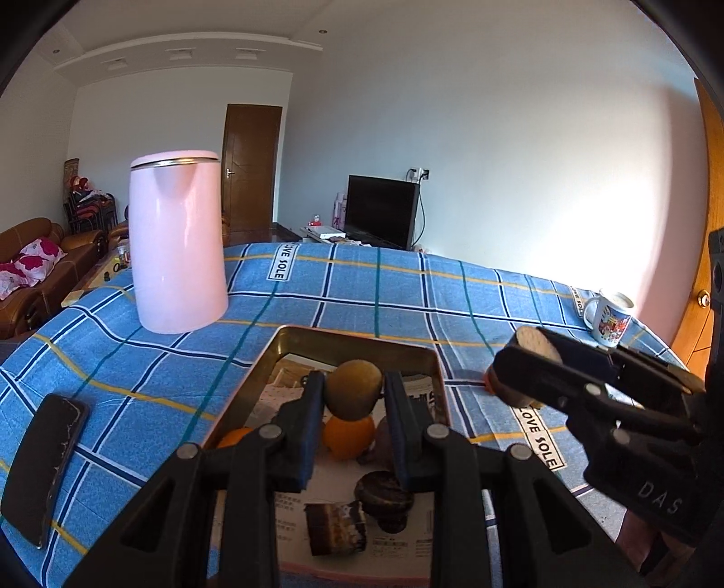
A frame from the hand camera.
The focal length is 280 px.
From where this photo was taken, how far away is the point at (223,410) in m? ~0.155 m
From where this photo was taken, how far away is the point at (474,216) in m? ~1.408 m
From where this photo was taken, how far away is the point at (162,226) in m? ~0.238 m
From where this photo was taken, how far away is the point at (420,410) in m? ~0.092 m
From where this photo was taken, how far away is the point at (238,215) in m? ~3.903 m
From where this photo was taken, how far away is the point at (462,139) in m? ~1.330 m
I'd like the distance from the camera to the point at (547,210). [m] ~1.036 m
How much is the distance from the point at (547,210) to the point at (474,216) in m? ~0.449 m
